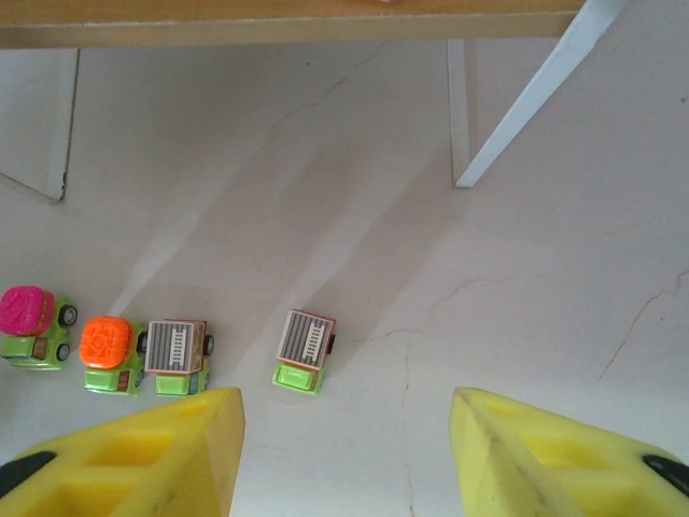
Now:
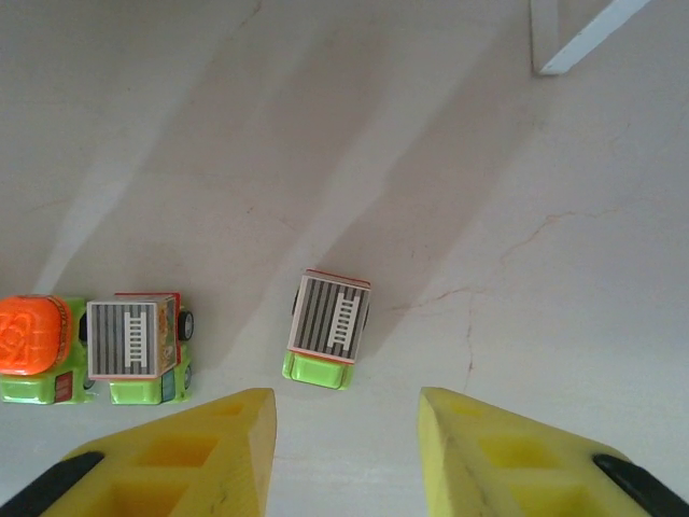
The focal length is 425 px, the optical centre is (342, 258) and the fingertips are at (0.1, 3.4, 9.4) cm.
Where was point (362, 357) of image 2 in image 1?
[330, 374]
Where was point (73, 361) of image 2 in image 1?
[131, 364]
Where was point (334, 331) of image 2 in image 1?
[306, 348]
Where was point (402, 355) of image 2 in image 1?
[358, 375]
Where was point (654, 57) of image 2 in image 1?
[533, 178]
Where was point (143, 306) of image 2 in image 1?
[185, 325]
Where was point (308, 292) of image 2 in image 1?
[291, 321]
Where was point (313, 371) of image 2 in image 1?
[292, 375]
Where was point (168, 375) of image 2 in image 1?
[195, 375]
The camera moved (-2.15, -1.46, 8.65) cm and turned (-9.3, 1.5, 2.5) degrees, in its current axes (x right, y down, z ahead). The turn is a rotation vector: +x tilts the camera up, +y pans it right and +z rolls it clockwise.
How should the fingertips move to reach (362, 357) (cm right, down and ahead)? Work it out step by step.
Match in image 1: (330, 374)
Lens distortion: small
With the camera's turn undone = (330, 374) rotated by (9.3, -1.5, -2.5) degrees = (323, 303)
Shift in y = 303 − 357 = -54 px
Pixels from centre = 303 − 258 = 45 px
Depth = (focal length × move down − pixels from centre × move ahead) ÷ shift = (425 × (-1.46) − 45 × 8.65) ÷ (-54) = (-620.5 − 389.25) ÷ (-54) = -1009.75 ÷ (-54) = 18.7 cm
Right of the camera = (x − centre x) × depth ÷ focal length = (362 − 342) × 18.7 ÷ 425 = 0.9 cm
Down from the camera = (y − centre y) × depth ÷ focal length = (357 − 258) × 18.7 ÷ 425 = 4.4 cm
From the fingertips = (right, down, depth) − fingertips = (0.9, 4.4, 18.7) − (0.1, 3.4, 9.4) = (0.8, 1.0, 9.3) cm
Would the fingertips close on that exact spot? no
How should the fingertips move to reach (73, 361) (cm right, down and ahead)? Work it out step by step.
Match in image 1: (131, 364)
Lens distortion: small
With the camera's turn undone = (131, 364) rotated by (9.3, -1.5, -2.5) degrees = (126, 303)
Shift in y = 303 − 361 = -58 px
Pixels from centre = 303 − 258 = 45 px
Depth = (focal length × move down − pixels from centre × move ahead) ÷ shift = (425 × (-1.46) − 45 × 8.65) ÷ (-58) = (-620.5 − 389.25) ÷ (-58) = -1009.75 ÷ (-58) = 17.4 cm
Right of the camera ≈ -11.2 cm
Down from the camera ≈ 4.3 cm
From the fingertips = (right, down, depth) − fingertips = (-11.2, 4.3, 17.4) − (0.1, 3.4, 9.4) = (-11.3, 0.9, 8.0) cm
Would the fingertips close on that exact spot? no
